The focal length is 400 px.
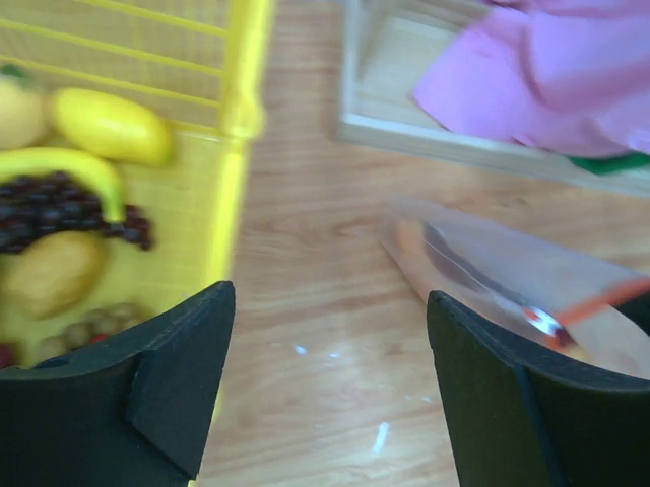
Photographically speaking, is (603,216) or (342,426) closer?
(342,426)

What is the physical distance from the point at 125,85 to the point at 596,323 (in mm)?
488

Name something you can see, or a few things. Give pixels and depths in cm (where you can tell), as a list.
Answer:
- white slider (544,323)
- bag (528,269)
- yellow fruit (112,126): 40.2 cm
- banana (56,165): 39.7 cm

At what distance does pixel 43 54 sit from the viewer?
37.7 centimetres

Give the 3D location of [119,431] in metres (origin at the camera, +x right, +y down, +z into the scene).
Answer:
(-0.038, 0.033, 0.071)

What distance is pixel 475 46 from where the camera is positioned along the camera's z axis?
601 mm

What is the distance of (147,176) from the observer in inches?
17.78

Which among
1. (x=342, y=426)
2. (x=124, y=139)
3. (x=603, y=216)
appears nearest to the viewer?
(x=124, y=139)

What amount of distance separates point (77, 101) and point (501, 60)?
0.581m

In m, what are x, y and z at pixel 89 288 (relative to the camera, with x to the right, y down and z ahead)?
(-0.244, 0.042, 0.398)

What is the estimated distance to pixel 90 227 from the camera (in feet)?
1.310

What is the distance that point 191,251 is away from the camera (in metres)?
0.445

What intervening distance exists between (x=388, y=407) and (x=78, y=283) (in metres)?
0.356

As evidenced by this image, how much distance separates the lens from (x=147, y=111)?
421 millimetres

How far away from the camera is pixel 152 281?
42.8 cm

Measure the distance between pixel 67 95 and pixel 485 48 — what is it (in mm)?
567

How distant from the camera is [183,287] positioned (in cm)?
43.4

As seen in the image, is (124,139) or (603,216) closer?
(124,139)
